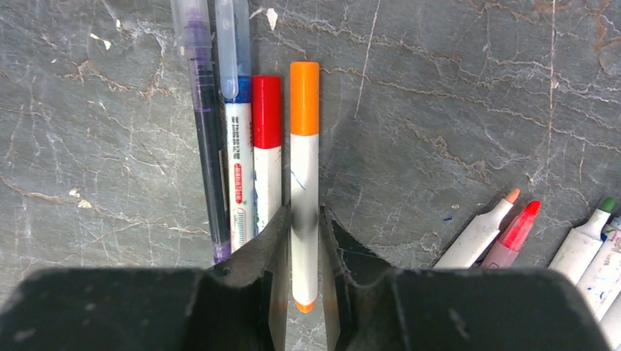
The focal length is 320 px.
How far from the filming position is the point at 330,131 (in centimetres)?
14.6

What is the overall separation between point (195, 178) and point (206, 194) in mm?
10

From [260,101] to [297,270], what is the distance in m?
0.082

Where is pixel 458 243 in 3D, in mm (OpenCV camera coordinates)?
(75, 33, 158)

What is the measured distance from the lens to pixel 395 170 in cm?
15.1

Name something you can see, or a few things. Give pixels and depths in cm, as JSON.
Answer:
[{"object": "red-capped pen", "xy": [266, 145], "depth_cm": 13.8}, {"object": "orange-capped pen", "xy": [304, 183], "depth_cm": 14.1}, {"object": "table", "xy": [476, 88], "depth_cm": 14.0}]

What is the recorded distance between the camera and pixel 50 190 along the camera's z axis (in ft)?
0.510

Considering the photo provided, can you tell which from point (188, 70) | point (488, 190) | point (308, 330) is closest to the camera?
point (188, 70)

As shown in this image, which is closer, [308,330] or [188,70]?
[188,70]

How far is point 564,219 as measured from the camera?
0.158 meters

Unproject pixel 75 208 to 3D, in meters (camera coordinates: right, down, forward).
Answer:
(-0.118, 0.016, 0.158)

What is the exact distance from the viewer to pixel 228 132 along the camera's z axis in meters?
0.138

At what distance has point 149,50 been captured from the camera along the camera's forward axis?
13.6 centimetres

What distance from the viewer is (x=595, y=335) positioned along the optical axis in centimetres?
3.1

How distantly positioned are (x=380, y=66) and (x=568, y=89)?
8.5cm

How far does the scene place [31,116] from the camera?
0.145m

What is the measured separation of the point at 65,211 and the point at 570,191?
25.2cm

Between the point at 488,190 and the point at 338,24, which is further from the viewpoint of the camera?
the point at 488,190
